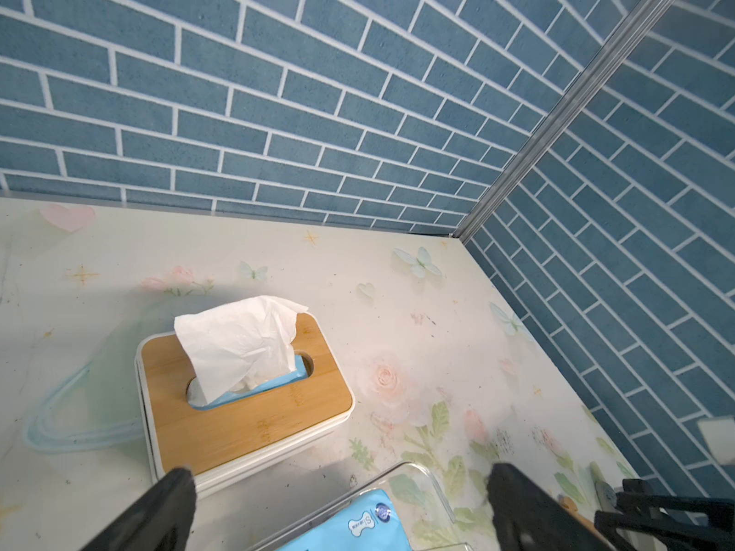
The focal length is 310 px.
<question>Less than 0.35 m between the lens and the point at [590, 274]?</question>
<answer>no</answer>
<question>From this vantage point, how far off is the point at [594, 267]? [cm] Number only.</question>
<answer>67.0</answer>
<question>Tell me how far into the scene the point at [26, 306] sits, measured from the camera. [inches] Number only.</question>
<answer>10.8</answer>
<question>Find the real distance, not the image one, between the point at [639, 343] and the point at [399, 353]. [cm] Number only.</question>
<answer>48.0</answer>
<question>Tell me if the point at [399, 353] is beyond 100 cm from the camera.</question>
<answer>no</answer>
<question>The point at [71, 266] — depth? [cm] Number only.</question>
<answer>31.8</answer>
